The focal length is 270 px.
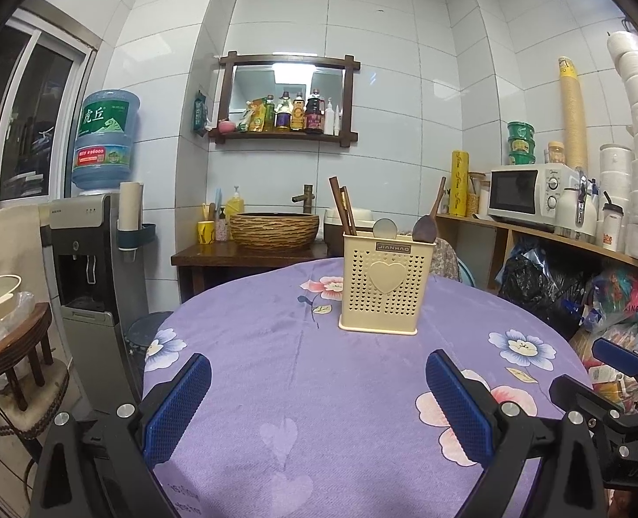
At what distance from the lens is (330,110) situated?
1.24 m

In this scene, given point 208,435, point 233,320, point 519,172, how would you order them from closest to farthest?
point 208,435
point 233,320
point 519,172

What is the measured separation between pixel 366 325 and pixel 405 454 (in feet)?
0.82

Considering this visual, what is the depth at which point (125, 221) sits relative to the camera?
2.390 ft

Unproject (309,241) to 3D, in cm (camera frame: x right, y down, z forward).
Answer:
(-4.0, -7.1, 110.7)

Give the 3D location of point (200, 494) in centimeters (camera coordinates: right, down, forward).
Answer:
(-9.0, 17.5, 12.8)

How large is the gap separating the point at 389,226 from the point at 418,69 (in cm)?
153.9

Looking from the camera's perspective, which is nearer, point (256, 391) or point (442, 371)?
point (442, 371)

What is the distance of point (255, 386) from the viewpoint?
0.897 ft

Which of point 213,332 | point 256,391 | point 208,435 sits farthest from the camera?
point 213,332

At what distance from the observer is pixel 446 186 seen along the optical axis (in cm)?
144.8

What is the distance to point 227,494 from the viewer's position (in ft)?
0.44

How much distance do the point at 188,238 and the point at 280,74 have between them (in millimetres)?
1020

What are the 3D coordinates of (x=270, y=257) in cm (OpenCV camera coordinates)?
(-17.5, -0.5, 96.2)

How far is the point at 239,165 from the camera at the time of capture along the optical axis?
1321 mm

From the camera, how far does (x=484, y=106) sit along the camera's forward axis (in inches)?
44.47

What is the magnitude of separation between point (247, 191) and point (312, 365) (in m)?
1.20

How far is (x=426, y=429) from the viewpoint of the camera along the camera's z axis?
0.21 metres

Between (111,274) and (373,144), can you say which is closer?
(111,274)

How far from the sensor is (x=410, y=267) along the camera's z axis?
38.9 centimetres

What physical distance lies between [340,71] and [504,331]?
149.6 cm

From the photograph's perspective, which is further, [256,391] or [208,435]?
[256,391]

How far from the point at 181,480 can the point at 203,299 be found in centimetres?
40.4
